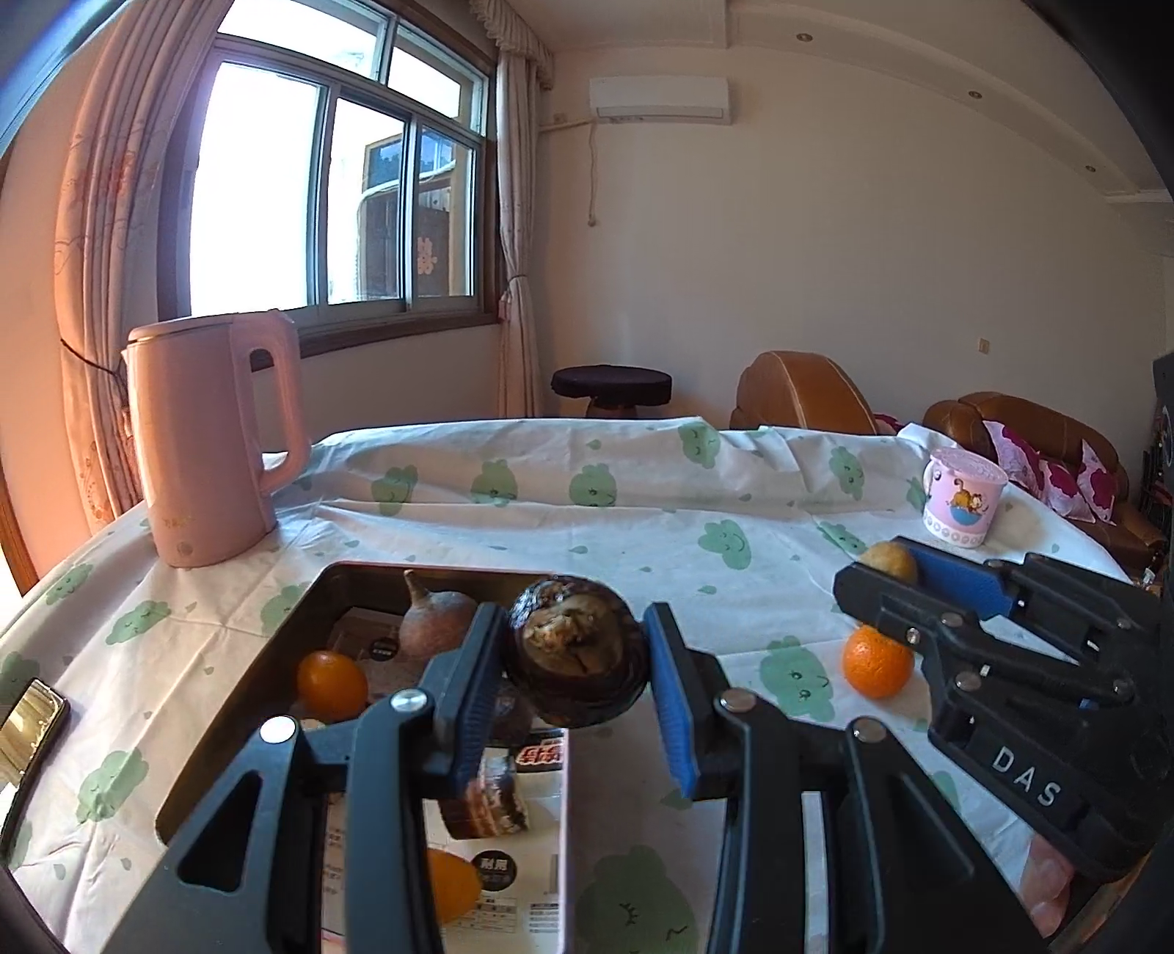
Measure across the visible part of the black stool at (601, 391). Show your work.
Real size ≈ 57.1 cm
Edge pixels: (552, 389), (671, 394)
Apparent size = sqrt((671 - 552)^2 + (394 - 389)^2) = 119 px
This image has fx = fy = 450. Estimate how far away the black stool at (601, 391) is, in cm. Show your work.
Distance from the camera = focal length * real size / apparent size = 450 * 57.1 / 119 = 215.9 cm
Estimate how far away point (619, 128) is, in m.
1.913
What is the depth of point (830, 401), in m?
1.214
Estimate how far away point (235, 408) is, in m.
0.300
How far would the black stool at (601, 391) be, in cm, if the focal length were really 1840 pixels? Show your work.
Distance from the camera = focal length * real size / apparent size = 1840 * 57.1 / 119 = 882.9 cm
